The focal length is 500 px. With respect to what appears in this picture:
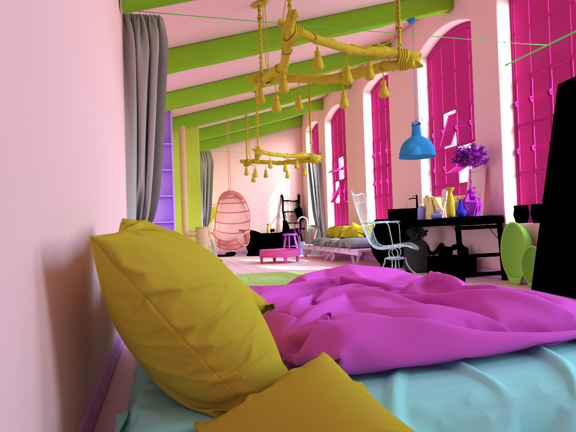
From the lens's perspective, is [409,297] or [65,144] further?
[409,297]

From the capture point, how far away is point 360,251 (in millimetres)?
8968

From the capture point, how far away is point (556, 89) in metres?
5.65

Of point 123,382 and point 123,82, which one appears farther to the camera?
point 123,82

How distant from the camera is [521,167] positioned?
629 cm

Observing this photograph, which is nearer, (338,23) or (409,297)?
(409,297)

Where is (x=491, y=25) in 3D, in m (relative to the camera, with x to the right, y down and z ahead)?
(2.62, -2.53, 6.43)

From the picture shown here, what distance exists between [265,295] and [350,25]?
17.5 feet

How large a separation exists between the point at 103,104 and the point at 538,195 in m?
5.20

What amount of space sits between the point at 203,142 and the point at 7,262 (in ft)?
45.0

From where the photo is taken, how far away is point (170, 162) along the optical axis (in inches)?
362

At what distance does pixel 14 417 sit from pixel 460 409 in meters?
1.21

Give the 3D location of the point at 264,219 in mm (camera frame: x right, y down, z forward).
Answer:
(-699, -63, 14937)

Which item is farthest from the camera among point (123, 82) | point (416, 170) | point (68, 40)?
point (416, 170)

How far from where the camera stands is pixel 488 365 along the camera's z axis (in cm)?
185

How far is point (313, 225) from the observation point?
46.7ft

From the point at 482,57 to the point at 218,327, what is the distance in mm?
6385

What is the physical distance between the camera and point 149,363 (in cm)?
146

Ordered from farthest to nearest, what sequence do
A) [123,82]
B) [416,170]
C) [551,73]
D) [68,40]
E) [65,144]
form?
1. [416,170]
2. [551,73]
3. [123,82]
4. [68,40]
5. [65,144]

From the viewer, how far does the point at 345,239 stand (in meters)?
9.74

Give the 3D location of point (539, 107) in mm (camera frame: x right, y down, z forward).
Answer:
(3003, -1364, 5965)

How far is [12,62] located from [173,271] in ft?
2.11

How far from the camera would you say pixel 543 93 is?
589 centimetres
